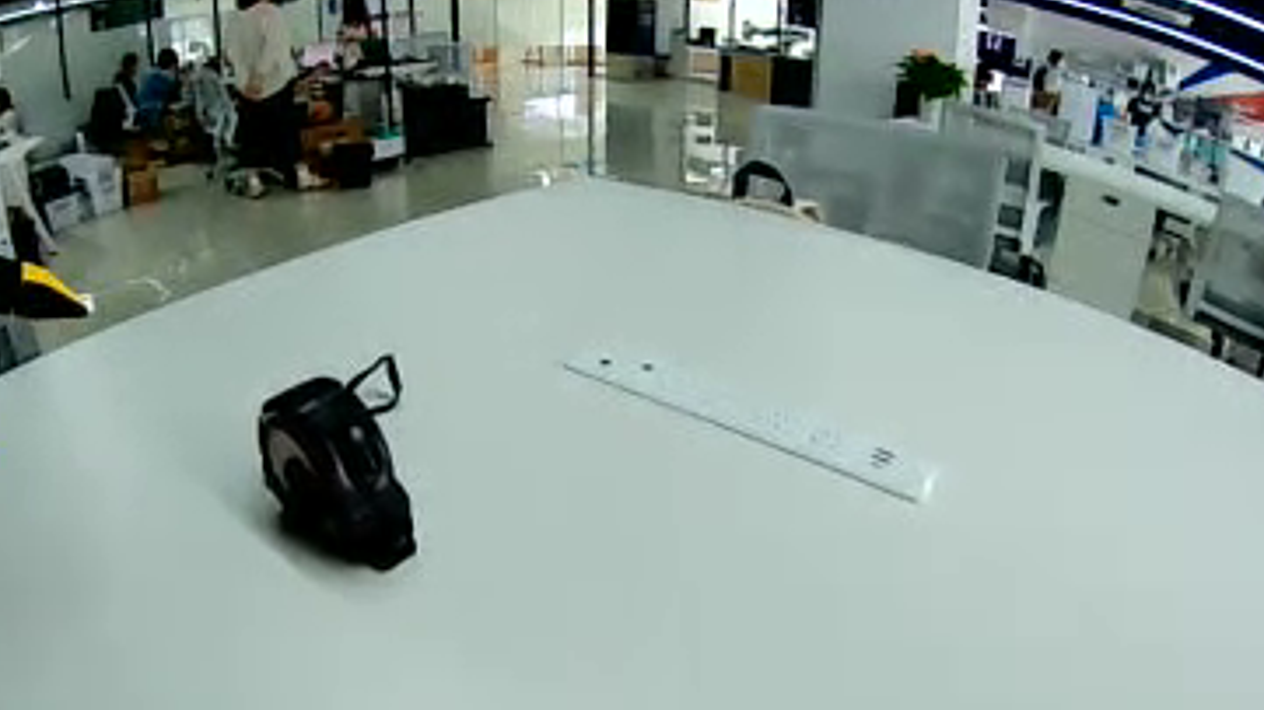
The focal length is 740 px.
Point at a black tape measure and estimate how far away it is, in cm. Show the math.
Location: (327, 466)
Opposite edges: (327, 380), (342, 555)
Span in pixels = sqrt((342 - 327)**2 + (555 - 380)**2) = 176 px
Real span ~ 9.3 cm
Depth = focal length * real span / span in pixels = 740 * 9.3 / 176 = 39.1 cm
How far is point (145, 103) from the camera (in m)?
4.91
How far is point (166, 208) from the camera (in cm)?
422.2
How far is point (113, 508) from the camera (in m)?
0.43
